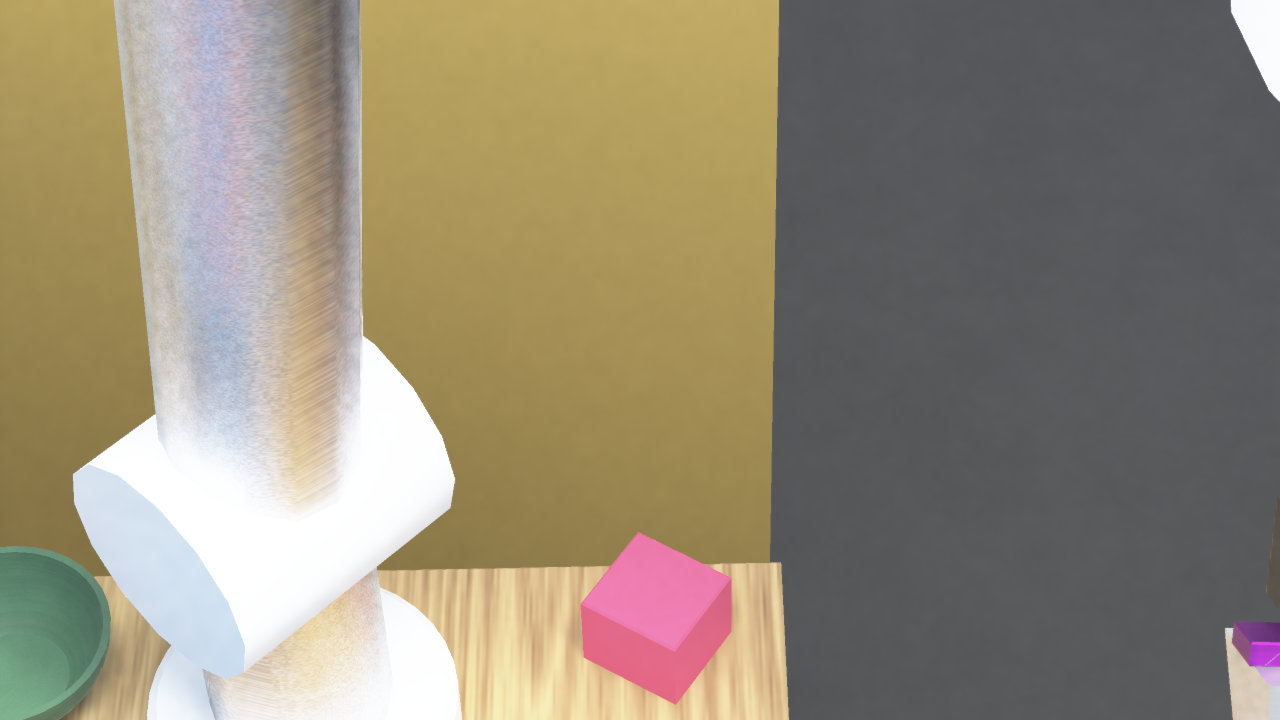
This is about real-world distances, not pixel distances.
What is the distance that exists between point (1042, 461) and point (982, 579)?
0.13 meters

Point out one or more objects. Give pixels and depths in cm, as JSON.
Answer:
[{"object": "block", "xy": [656, 617], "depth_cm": 116.9}]

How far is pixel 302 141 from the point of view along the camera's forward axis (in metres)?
0.86

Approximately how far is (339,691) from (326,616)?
0.05 meters

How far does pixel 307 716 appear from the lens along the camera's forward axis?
1.11 metres

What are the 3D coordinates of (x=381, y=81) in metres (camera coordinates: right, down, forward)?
(-0.122, -0.132, 1.436)

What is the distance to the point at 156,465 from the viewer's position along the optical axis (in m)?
1.01

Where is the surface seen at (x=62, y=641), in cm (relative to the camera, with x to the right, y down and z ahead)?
(-23.0, 11.2, 120.7)

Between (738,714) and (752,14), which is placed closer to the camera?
(738,714)

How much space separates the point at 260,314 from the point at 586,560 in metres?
0.81

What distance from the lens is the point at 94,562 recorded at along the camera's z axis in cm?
171.4

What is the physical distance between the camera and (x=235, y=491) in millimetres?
1000

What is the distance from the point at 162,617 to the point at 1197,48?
1.79 m

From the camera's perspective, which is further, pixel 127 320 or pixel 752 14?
pixel 127 320

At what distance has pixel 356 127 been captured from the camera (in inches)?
35.01

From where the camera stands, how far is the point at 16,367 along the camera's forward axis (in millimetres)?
1588

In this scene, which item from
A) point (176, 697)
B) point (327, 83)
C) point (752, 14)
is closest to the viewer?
point (327, 83)

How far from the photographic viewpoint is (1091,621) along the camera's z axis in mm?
2273
